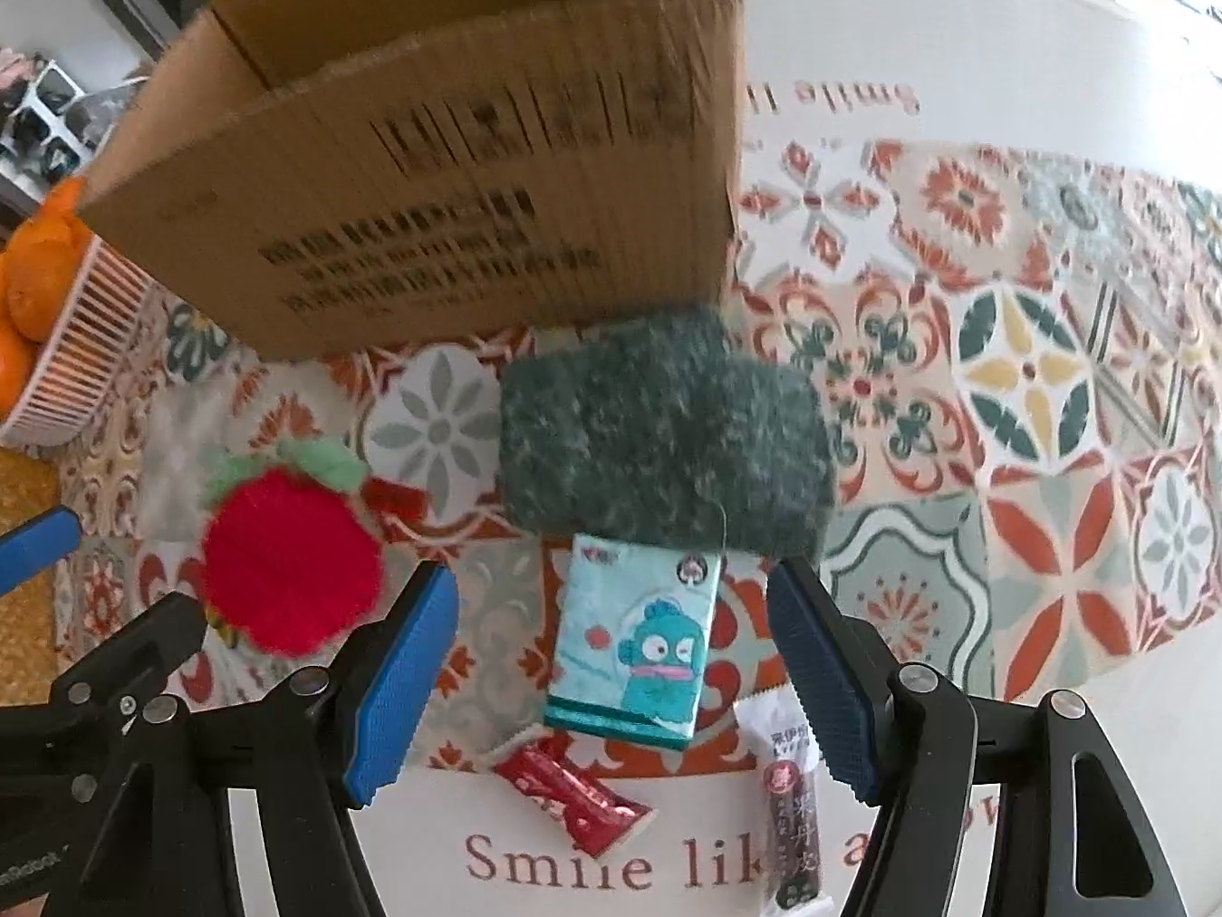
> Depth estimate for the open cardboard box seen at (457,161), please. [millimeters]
134 millimeters
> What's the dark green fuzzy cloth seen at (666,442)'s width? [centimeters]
12.5 centimeters
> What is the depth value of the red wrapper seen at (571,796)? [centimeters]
17.3 centimeters
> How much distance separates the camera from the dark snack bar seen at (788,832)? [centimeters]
15.9 centimeters
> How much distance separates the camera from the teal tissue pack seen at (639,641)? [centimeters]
17.7 centimeters
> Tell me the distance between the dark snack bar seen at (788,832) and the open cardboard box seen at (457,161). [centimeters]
24.8 centimeters
